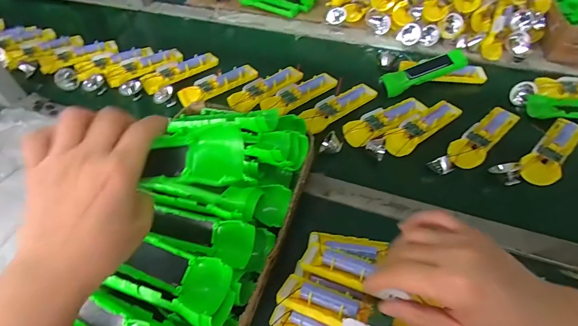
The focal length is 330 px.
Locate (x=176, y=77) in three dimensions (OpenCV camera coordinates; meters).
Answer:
(-0.238, -0.182, 0.704)

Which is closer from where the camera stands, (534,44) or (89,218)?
(89,218)

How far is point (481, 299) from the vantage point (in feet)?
0.696

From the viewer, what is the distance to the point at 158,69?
0.705 m

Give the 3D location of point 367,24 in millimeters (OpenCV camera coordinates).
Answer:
(192, -339, 807)

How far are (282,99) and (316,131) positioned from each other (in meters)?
0.100

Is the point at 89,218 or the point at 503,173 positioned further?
the point at 503,173

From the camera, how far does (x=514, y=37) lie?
2.360 feet

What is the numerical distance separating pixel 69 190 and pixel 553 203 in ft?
1.943

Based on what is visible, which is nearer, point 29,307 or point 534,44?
point 29,307

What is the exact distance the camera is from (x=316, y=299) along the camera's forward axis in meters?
0.361

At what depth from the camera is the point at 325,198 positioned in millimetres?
498

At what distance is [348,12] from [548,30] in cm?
42.5

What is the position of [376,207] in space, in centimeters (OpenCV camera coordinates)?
(12.9, 6.6, 48.4)

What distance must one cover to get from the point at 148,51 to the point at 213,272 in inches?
24.63

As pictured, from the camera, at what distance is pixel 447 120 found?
1.914ft

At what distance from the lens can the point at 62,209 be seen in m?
0.215

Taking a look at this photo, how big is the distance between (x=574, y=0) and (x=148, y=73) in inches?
36.63

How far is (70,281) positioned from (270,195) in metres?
0.269

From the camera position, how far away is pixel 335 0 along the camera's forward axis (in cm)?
83.6

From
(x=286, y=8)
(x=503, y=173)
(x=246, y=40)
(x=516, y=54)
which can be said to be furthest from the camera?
(x=246, y=40)

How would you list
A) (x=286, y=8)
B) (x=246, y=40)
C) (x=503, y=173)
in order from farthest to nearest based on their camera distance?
(x=246, y=40) > (x=286, y=8) > (x=503, y=173)

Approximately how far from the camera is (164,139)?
273mm
